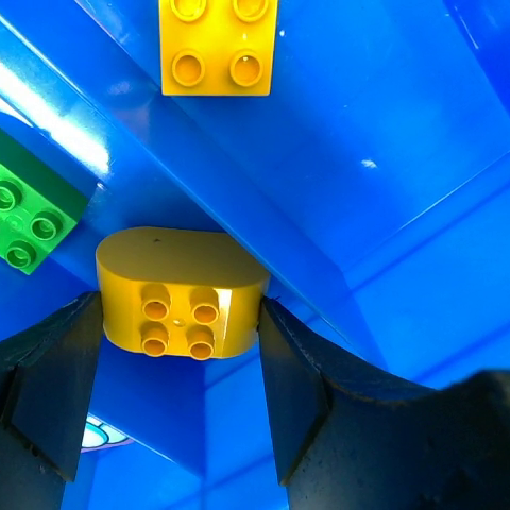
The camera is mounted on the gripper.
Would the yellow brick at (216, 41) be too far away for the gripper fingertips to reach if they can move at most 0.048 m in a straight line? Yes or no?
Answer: Yes.
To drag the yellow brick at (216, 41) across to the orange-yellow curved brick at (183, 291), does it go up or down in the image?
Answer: Down.
